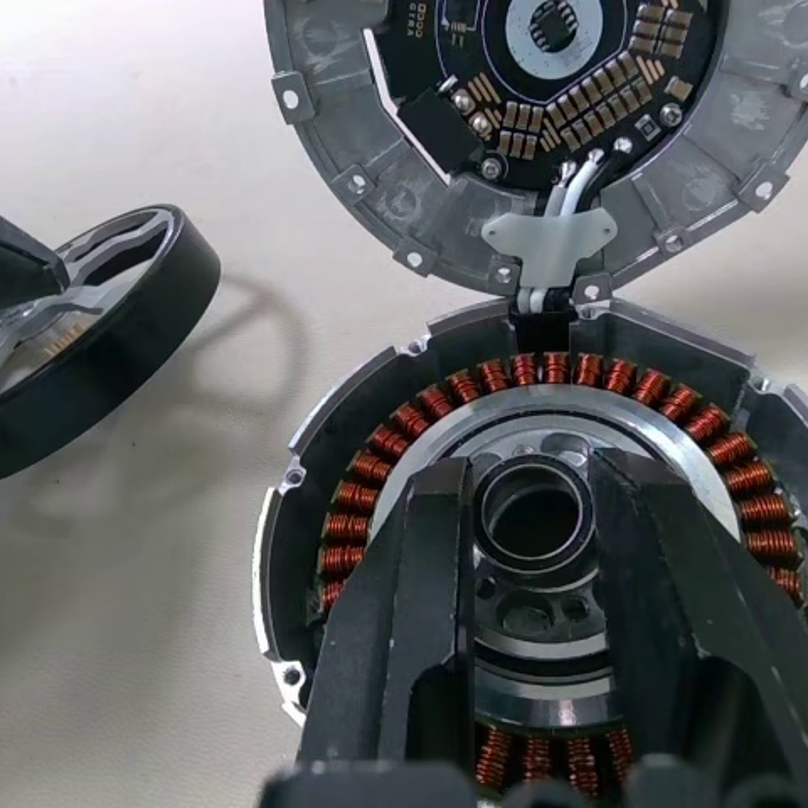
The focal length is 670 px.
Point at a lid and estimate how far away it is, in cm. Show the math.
Location: (440, 113)
Endpoints: (305, 147), (800, 147)
Size in the image = 800 - 305 = 495 px
Real size ≈ 8.2 cm
Depth = focal length * real size / size in the image = 670 * 8.2 / 495 = 11.1 cm
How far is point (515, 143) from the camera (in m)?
0.114
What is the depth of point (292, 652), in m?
0.104
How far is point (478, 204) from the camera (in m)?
0.118
